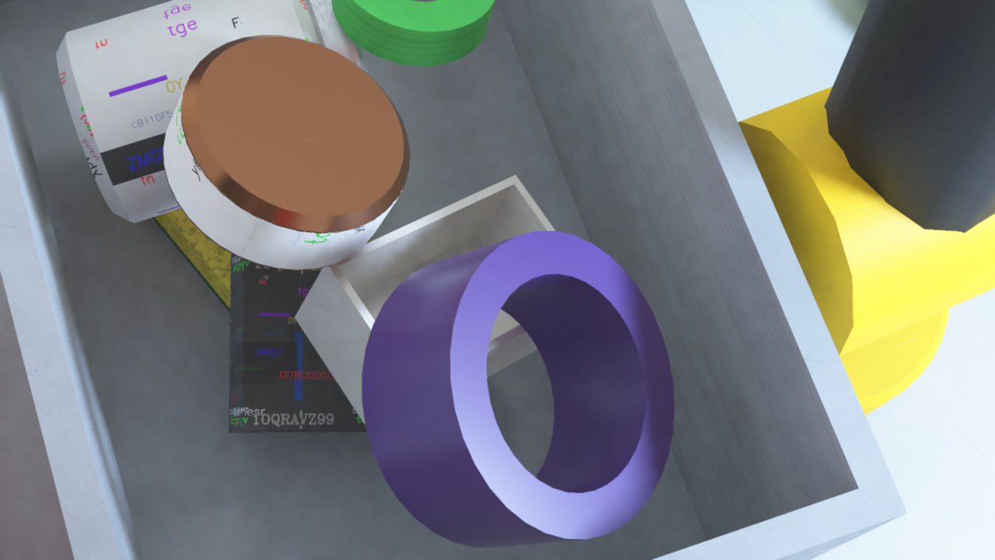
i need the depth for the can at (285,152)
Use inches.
19.7 inches.
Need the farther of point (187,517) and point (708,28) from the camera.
Point (708,28).
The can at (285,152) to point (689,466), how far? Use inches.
9.6 inches.
